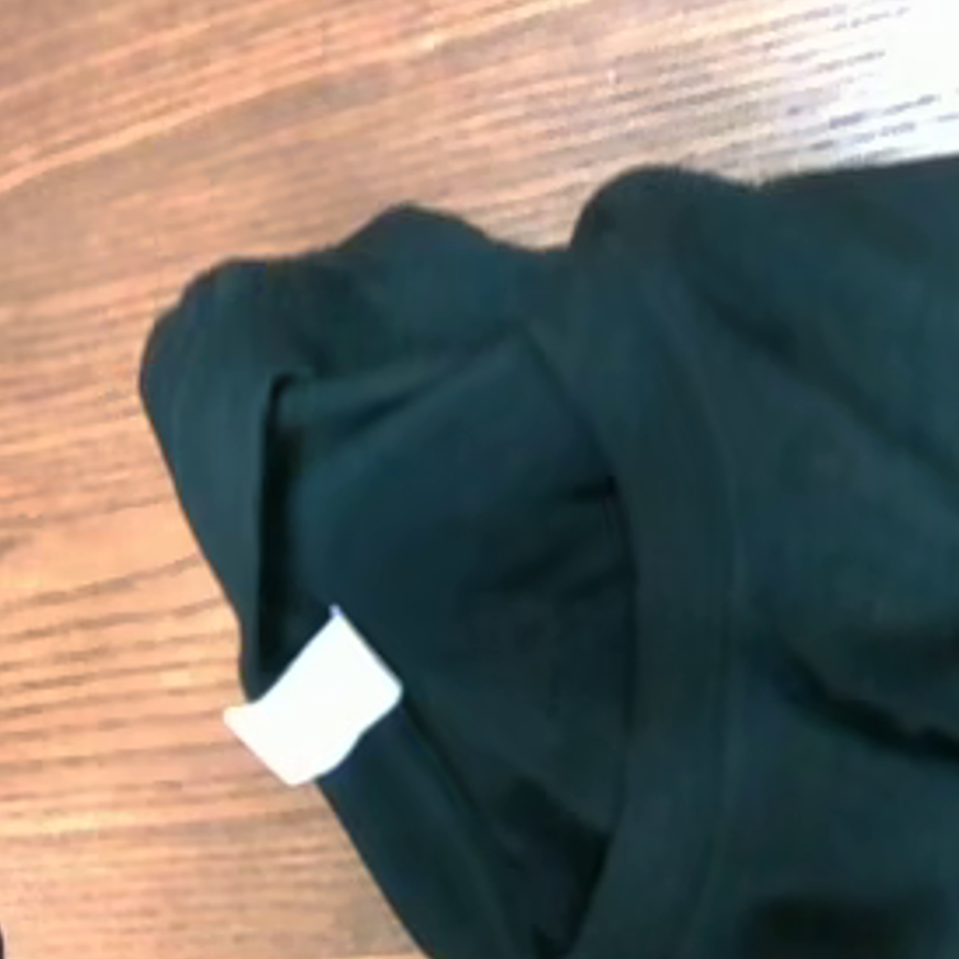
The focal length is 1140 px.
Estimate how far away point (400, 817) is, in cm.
27.2
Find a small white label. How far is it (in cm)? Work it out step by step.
Position in the image: (330, 698)
Endpoints: (288, 672), (354, 744)
Size in pixels = √((354 − 288)² + (744 − 672)²) = 98 px
Actual size ≈ 2.3 cm
Depth = focal length × actual size ÷ size in pixels = 1140 × 2.3 ÷ 98 = 26.8 cm
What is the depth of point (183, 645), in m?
0.290
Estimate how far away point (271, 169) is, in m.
0.266
